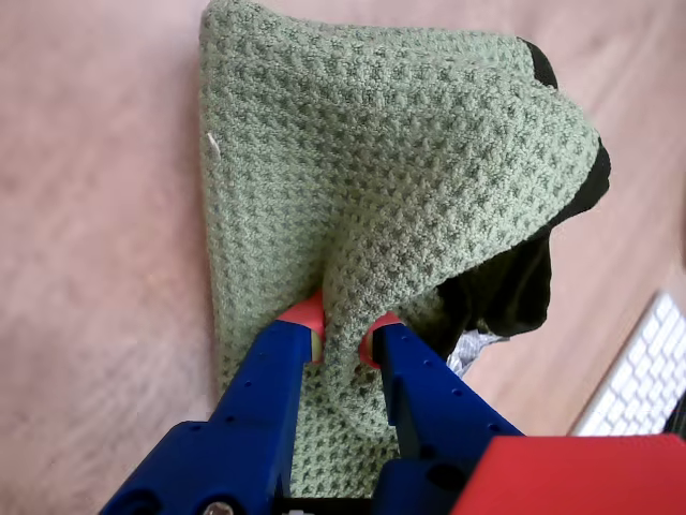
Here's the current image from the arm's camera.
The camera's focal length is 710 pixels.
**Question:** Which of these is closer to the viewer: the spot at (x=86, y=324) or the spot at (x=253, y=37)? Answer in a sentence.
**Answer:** The spot at (x=253, y=37) is closer.

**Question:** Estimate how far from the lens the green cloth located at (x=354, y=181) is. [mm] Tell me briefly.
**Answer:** Approximately 191 mm.

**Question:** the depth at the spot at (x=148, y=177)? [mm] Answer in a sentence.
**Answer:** The camera is 211 mm from the spot at (x=148, y=177).

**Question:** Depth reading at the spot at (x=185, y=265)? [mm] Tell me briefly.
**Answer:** Estimated at 225 mm.

